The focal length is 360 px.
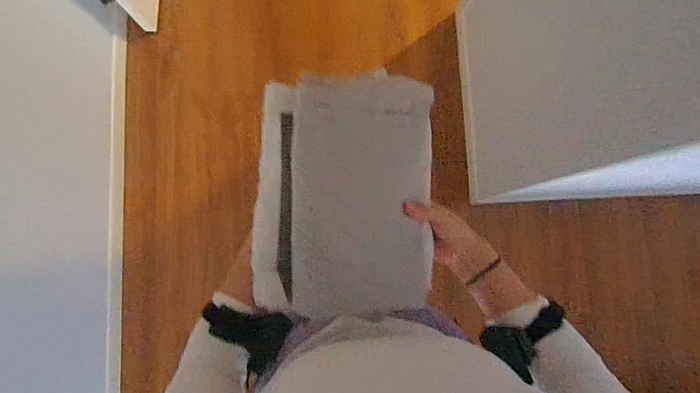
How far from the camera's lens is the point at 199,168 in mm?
1434

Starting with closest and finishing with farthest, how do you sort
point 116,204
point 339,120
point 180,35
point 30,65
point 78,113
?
point 339,120, point 30,65, point 78,113, point 116,204, point 180,35

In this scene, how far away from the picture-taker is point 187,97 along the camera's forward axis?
1.506 m

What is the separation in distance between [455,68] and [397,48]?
0.267 m

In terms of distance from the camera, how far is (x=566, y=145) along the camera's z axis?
3.112 feet

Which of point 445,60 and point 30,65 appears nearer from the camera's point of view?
point 30,65

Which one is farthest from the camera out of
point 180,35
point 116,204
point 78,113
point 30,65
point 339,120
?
point 180,35

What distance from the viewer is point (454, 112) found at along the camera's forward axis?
62.42 inches

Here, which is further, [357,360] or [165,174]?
[165,174]

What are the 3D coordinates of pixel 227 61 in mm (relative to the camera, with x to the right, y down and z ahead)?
(-513, -566, 1526)

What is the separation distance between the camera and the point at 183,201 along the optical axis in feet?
4.619

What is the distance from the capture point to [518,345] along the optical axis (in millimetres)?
429

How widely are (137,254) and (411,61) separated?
132.3 centimetres

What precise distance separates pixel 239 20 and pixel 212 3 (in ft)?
0.451

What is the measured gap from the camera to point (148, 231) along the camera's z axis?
1.403 metres

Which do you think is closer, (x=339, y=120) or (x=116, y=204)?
(x=339, y=120)

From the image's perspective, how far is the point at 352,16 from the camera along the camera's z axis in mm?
1524

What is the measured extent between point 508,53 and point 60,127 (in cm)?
143.9

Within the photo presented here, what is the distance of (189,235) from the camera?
1.387 metres

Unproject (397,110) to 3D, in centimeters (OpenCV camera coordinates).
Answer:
(5.3, -9.8, 41.1)

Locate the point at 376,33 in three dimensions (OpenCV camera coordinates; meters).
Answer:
(0.111, -0.675, 1.503)

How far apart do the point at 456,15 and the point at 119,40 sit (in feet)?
4.417

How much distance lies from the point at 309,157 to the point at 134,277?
1.308 meters
